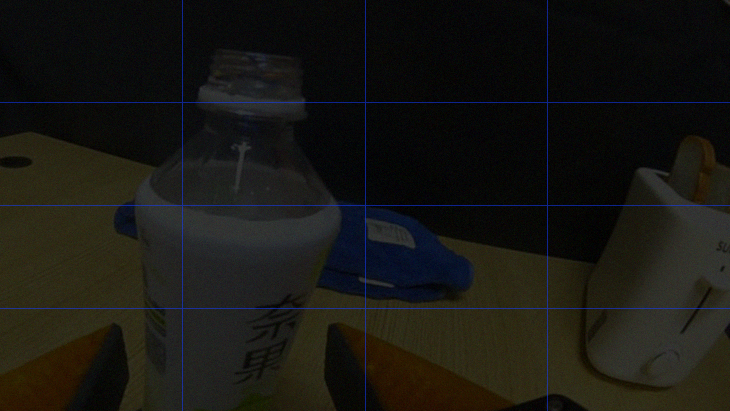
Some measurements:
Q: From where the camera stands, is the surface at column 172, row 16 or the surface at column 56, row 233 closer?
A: surface at column 56, row 233
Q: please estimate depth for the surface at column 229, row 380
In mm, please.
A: 103
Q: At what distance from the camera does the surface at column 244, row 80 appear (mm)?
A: 90
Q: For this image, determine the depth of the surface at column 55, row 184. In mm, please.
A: 380
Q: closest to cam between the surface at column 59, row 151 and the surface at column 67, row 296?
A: surface at column 67, row 296
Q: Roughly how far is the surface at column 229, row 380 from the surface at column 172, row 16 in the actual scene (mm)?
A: 448
